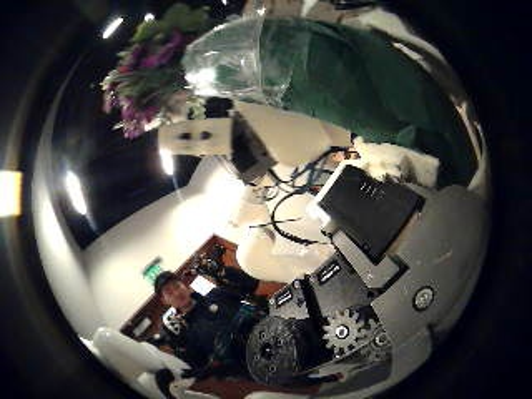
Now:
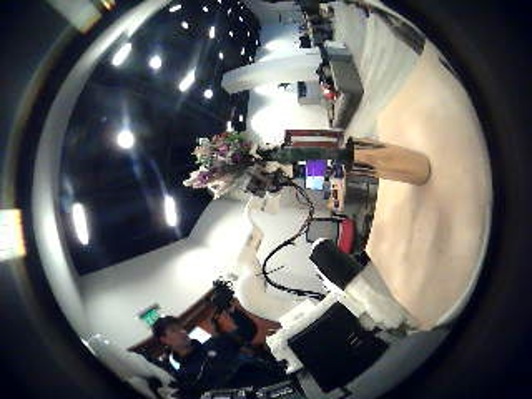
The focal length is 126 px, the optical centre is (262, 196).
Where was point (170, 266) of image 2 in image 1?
[169, 218]
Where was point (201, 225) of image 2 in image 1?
[200, 171]
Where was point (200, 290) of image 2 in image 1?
[200, 238]
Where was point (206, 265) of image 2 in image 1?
[206, 211]
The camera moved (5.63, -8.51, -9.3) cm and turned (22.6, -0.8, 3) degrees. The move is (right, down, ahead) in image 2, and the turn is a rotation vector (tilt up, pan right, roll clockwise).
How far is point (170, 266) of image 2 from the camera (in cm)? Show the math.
Match in image 1: (169, 218)
Lens distortion: too large to triangulate
Estimated depth ≈ 178.3 cm
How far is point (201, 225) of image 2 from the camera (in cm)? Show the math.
Match in image 1: (200, 171)
Lens distortion: small
With the camera's turn undone = (200, 171) rotated by (-22.6, 0.8, -3) degrees = (202, 225)
Disparity in x = 202 − 201 = 1 px, too small to triangulate
Estimated depth ≈ 306.4 cm
